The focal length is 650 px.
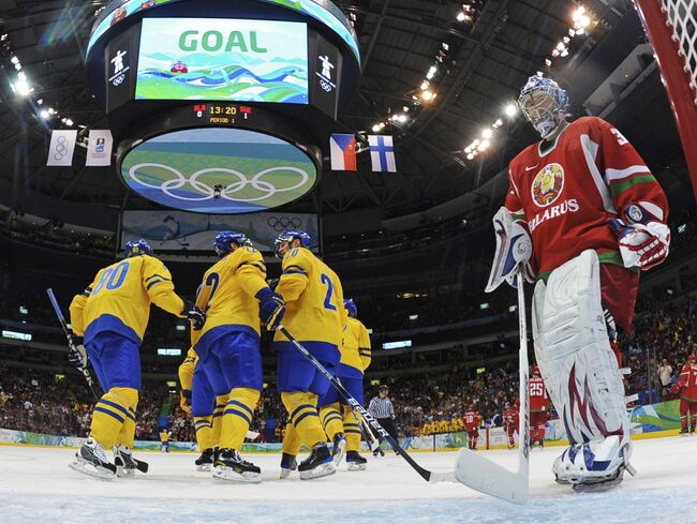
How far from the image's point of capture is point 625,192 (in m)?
2.53

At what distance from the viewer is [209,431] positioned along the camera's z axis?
16.7 feet

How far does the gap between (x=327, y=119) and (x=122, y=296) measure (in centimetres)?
786

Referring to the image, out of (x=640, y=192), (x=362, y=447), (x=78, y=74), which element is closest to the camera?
(x=640, y=192)

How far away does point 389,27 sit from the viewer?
736 inches

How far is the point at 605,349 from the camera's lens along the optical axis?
237 cm

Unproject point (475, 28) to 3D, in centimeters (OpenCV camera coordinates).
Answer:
(344, -634, 1750)

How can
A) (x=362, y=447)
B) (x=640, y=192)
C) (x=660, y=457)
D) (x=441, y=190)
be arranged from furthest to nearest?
(x=441, y=190) → (x=362, y=447) → (x=660, y=457) → (x=640, y=192)

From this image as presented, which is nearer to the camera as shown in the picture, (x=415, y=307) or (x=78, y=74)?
(x=78, y=74)

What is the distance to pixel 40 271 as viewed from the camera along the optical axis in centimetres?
2998

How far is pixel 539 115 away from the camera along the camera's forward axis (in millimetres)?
2916

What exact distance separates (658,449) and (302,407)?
9.20 ft

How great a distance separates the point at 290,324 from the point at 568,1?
1475 centimetres

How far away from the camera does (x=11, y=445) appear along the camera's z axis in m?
13.3

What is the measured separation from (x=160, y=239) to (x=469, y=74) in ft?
39.1

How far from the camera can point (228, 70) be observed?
11062 millimetres

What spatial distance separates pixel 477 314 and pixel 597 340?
27.0 meters

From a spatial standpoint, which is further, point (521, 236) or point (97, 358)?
point (97, 358)

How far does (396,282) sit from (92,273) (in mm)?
14464

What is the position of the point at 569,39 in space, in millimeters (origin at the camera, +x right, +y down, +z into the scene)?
(5825, -5867, 16984)

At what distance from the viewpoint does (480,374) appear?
26531 mm

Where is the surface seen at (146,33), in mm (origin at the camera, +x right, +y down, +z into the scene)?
(-3500, -3955, 11180)

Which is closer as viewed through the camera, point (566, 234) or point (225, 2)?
point (566, 234)
